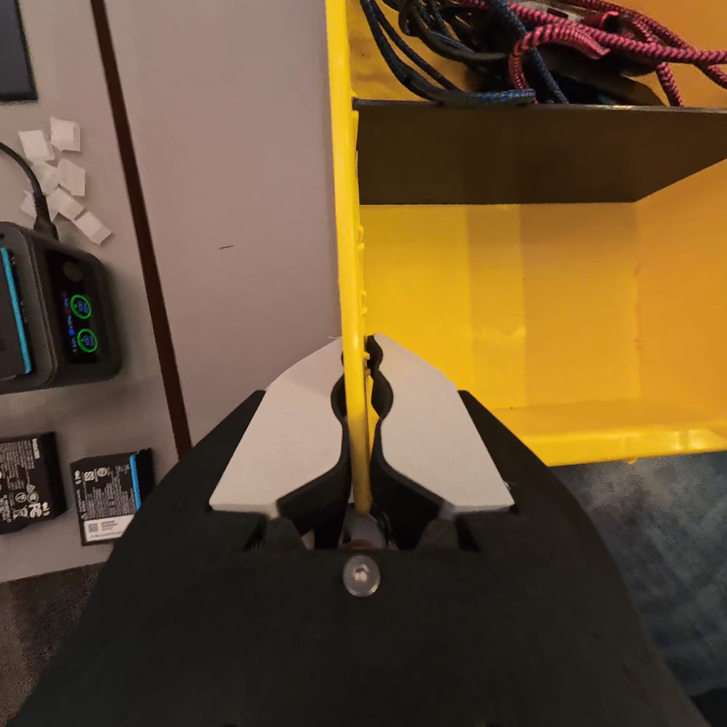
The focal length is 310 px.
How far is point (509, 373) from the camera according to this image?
19.7cm

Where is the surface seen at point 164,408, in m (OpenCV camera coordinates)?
(-0.124, 0.028, 0.190)

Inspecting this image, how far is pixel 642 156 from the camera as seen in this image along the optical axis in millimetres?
148

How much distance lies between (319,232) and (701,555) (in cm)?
34.8

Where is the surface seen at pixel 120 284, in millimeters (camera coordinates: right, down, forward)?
(-147, -48, 185)

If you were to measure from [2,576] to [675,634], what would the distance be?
0.448m

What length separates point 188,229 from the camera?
17.7 cm

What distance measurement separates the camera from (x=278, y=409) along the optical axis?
0.087m

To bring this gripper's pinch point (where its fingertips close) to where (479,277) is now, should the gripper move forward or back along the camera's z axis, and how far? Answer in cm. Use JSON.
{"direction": "forward", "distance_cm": 5.0}

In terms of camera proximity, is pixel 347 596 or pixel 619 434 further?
pixel 619 434

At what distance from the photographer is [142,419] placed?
0.620ft

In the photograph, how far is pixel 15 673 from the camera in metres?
0.824

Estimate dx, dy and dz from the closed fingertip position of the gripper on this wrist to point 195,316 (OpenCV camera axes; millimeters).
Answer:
(-99, -17, 37)

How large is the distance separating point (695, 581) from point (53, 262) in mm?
441

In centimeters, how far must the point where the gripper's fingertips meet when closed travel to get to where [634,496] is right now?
25.1

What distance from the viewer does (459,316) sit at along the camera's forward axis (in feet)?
0.632

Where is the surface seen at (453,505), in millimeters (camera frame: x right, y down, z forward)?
(19, 29, 63)

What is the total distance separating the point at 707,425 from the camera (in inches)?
6.23

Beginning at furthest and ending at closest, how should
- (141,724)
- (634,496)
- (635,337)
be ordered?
(634,496) → (635,337) → (141,724)

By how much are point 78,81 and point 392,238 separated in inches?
8.04

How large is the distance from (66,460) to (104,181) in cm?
17.0

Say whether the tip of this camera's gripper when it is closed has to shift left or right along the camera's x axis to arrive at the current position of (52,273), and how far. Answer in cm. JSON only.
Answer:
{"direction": "left", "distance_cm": 14.8}

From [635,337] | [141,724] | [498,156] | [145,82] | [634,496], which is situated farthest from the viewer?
[634,496]

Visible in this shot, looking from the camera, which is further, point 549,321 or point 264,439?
point 549,321

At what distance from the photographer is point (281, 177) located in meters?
0.181

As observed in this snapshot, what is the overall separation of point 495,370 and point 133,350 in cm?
22.6

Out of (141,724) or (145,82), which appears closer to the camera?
(141,724)
